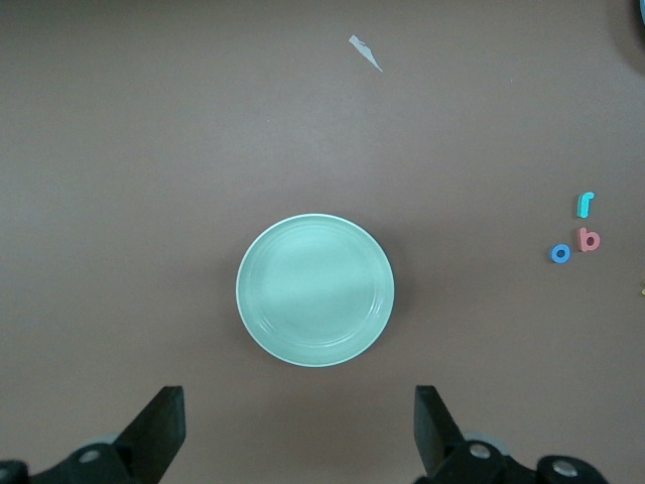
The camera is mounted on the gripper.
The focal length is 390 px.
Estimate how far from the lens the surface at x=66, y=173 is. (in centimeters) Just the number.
48.9
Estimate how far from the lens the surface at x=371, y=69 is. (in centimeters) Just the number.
47.4
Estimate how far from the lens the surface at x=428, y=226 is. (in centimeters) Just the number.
50.4
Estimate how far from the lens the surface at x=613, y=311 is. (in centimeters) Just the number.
52.3
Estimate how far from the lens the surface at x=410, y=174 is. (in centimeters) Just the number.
49.3
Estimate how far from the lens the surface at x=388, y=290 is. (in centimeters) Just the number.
49.7
